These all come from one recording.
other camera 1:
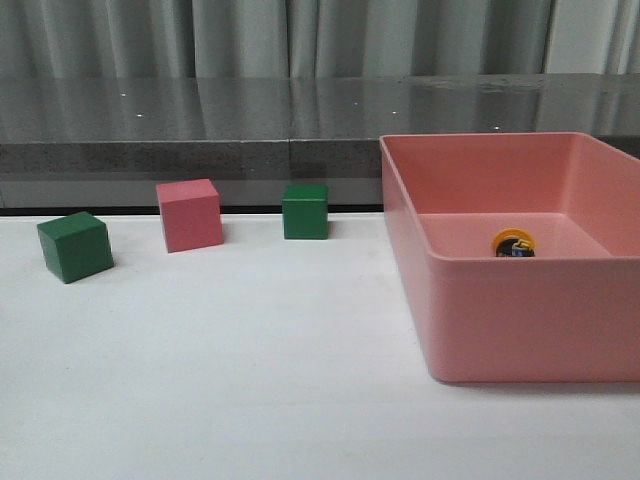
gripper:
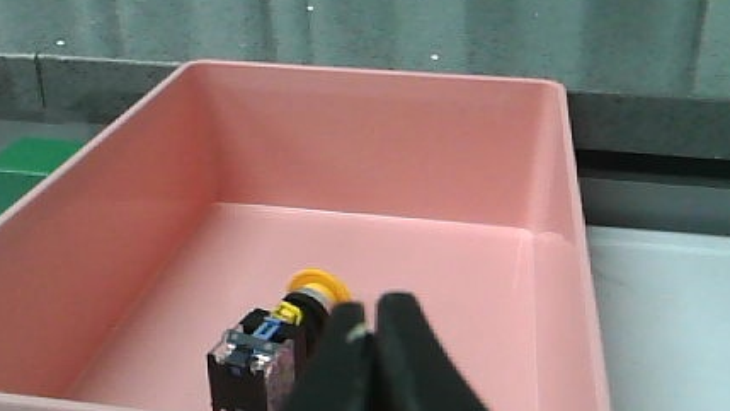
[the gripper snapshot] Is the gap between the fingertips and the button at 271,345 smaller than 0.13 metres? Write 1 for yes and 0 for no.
0
